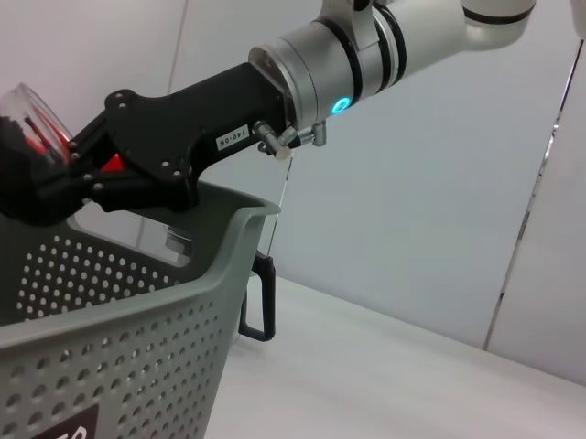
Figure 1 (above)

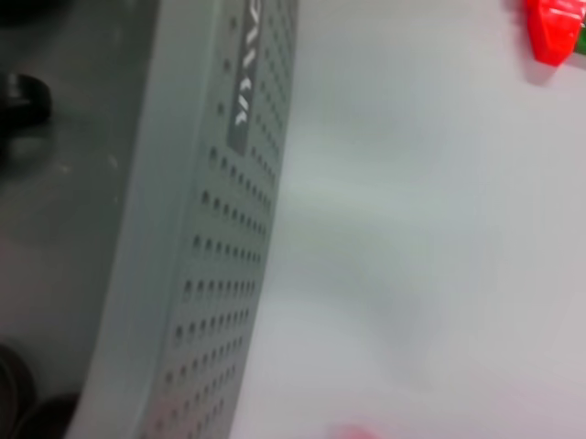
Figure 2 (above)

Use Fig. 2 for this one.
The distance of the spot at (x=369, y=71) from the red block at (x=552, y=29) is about 7.4 centimeters.
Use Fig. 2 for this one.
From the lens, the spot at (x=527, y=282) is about 22.9 centimeters away.
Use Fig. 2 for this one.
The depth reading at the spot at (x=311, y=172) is 24.3 centimeters.
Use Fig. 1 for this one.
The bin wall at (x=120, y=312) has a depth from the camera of 20.6 centimeters.
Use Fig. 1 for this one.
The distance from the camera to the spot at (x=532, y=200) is 82.5 centimeters.
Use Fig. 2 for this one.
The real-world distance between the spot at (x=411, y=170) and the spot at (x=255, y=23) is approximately 11.2 centimeters.
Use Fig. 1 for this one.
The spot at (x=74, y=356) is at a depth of 20.2 centimeters.
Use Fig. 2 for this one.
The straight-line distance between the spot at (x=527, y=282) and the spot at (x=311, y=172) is 10.0 centimeters.
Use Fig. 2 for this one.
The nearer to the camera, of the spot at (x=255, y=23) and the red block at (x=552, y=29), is the spot at (x=255, y=23).
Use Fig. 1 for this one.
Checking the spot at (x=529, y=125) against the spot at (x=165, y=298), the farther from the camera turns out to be the spot at (x=529, y=125).
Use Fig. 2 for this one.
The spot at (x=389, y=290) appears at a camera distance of 23.4 centimeters.
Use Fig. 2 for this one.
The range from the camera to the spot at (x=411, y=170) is 23.9 centimeters.
